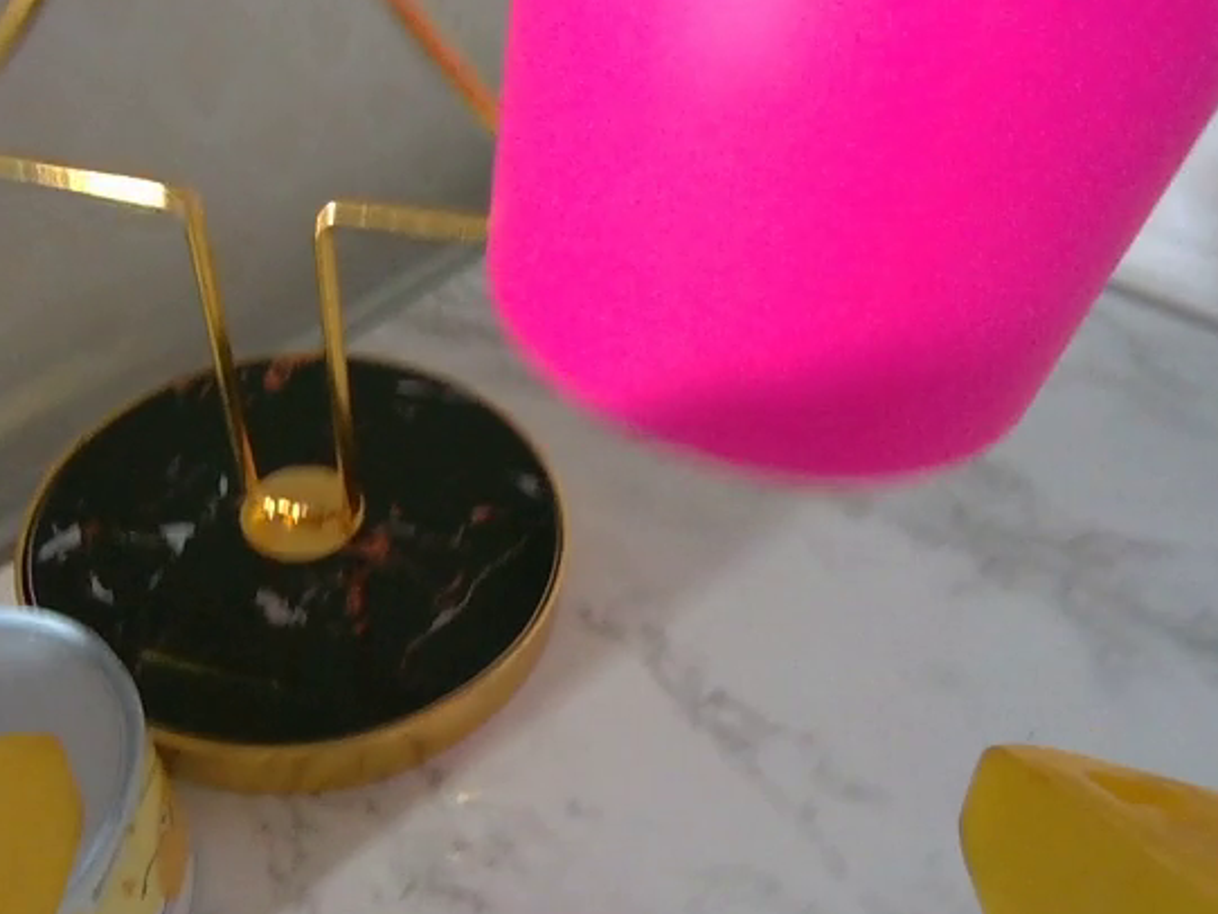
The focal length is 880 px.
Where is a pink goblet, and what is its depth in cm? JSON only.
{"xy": [852, 201], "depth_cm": 9.0}
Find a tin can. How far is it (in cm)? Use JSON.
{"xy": [7, 705], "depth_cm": 15.8}
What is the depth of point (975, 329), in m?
0.099
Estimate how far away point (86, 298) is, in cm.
31.6
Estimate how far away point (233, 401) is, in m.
0.217
